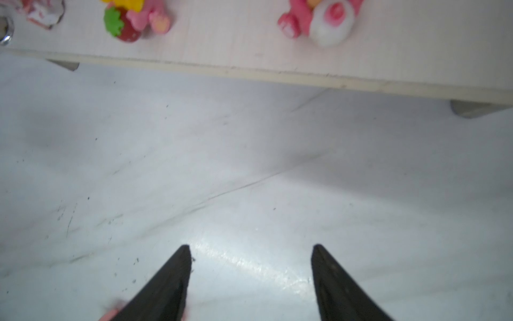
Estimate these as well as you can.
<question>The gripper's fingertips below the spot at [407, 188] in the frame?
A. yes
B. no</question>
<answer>A. yes</answer>
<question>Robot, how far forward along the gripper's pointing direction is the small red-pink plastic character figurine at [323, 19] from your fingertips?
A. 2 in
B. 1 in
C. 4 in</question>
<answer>A. 2 in</answer>
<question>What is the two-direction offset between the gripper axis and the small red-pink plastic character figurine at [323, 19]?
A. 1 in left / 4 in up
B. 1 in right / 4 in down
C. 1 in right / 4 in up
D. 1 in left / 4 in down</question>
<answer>C. 1 in right / 4 in up</answer>
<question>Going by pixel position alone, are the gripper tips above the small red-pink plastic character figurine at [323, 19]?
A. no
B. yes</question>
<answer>A. no</answer>
